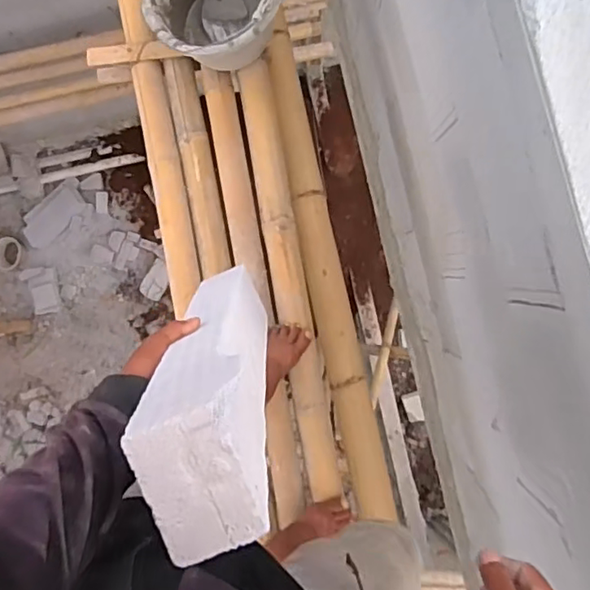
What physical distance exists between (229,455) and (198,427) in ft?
0.095

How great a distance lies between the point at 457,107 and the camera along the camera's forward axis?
0.866 m

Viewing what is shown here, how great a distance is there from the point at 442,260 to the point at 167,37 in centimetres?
70.6

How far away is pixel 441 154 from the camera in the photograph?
101.9cm

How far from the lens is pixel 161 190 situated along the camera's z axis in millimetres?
1214

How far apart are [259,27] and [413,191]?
1.758ft

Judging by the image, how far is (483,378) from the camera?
44.86 inches

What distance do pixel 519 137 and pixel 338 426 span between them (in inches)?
32.97

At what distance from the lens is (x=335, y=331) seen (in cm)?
131.0

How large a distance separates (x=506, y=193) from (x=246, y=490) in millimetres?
541

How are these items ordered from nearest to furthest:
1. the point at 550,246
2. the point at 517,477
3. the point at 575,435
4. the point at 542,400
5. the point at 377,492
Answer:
the point at 550,246, the point at 575,435, the point at 542,400, the point at 517,477, the point at 377,492

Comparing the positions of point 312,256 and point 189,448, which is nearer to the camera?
point 189,448

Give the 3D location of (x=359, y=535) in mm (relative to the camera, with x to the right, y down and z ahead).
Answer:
(78, 305, 813)

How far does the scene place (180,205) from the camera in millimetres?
1225

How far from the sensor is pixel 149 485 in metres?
0.401

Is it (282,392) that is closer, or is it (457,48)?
(457,48)

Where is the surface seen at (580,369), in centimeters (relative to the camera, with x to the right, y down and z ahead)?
(30.5, 7.5, 67.9)

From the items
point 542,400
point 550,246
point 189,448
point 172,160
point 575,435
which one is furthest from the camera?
point 172,160

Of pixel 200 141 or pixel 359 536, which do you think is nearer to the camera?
pixel 359 536

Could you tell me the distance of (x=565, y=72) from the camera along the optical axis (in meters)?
0.581

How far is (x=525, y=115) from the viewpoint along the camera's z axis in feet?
2.099

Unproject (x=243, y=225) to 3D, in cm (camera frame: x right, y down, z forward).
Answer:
(-11.3, -15.3, 123.1)

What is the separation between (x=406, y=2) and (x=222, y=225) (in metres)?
0.565
